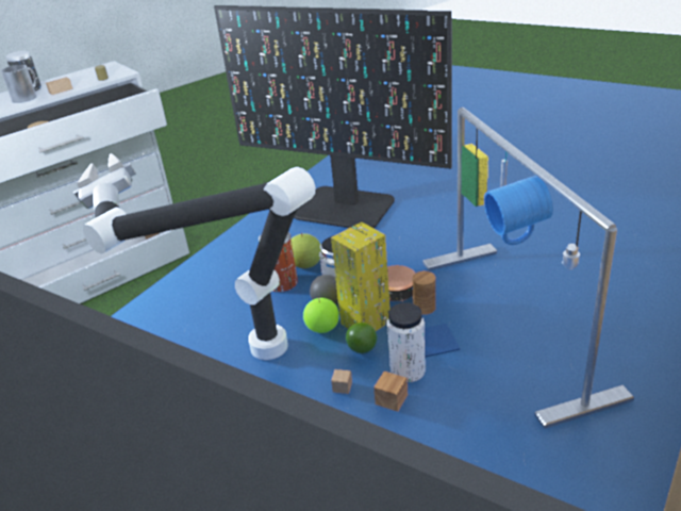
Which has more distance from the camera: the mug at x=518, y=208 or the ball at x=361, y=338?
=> the ball
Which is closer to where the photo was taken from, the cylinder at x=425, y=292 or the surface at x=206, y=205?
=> the surface at x=206, y=205
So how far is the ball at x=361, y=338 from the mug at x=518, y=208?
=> 37 cm
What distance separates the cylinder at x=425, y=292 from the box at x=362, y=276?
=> 15 cm
